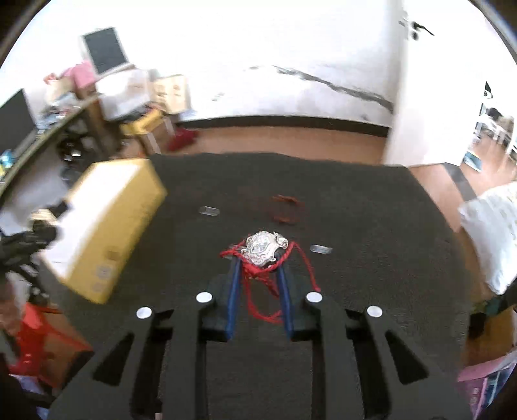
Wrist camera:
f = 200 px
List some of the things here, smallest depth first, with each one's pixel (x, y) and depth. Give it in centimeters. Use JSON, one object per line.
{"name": "clear plastic piece", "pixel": [314, 248], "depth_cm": 31.2}
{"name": "clear plastic piece", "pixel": [209, 211], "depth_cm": 39.2}
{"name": "cardboard box", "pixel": [170, 93], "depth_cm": 130.2}
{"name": "cardboard box", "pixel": [157, 141], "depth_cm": 138.1}

